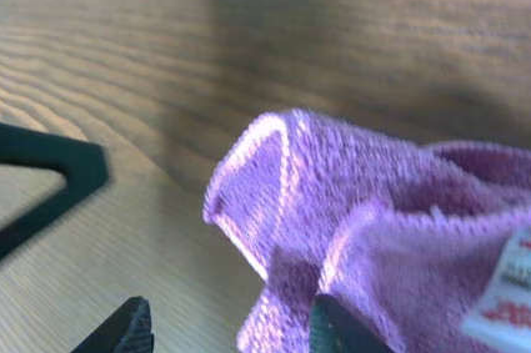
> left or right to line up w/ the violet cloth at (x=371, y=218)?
right
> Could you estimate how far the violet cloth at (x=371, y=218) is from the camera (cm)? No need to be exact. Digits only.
10
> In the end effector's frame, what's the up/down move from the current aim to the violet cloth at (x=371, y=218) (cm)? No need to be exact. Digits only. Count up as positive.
+2
